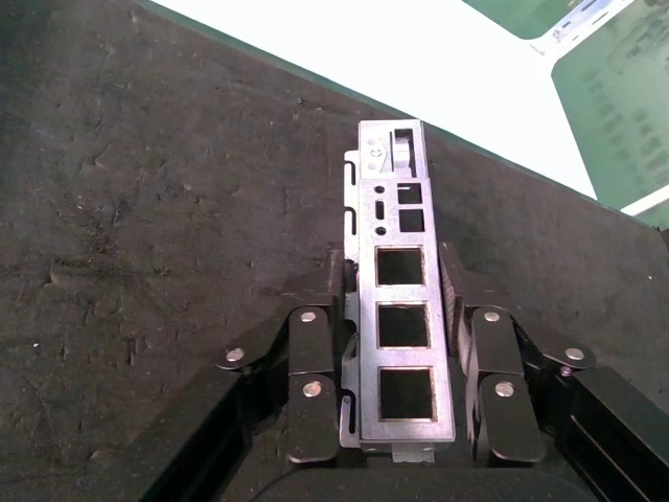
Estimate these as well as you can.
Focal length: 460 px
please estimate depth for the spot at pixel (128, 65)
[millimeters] 174 mm
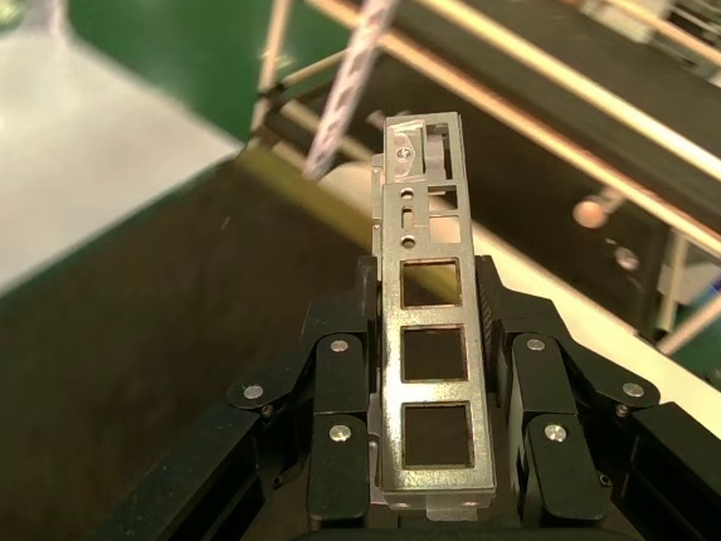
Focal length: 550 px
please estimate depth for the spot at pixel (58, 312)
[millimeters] 424 mm
